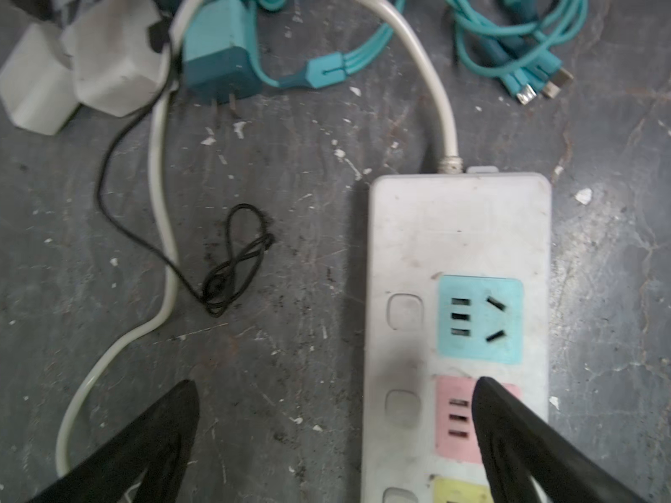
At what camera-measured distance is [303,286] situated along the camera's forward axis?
17.7cm

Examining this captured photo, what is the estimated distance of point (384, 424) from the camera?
136 millimetres

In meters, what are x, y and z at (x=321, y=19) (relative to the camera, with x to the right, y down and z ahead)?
(-0.009, -0.139, 0.173)

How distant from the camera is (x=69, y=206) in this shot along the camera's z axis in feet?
0.728

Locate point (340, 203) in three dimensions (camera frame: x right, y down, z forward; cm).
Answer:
(0.3, -2.8, 17.1)

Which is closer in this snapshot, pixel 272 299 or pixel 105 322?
pixel 272 299

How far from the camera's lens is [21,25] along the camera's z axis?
23.7cm

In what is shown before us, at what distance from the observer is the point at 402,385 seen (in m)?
0.134

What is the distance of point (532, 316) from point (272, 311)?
5.44 inches

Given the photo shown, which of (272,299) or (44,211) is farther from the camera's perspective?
(44,211)

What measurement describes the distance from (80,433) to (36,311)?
97 mm

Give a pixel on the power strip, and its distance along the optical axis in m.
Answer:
(456, 226), 0.127 m

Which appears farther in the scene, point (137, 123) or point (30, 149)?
point (30, 149)

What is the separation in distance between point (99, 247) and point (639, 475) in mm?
347

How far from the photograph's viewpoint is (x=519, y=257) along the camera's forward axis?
4.78 inches

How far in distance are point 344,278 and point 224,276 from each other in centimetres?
8.1

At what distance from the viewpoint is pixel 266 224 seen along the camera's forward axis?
0.182 metres

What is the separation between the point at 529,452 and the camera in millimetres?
66
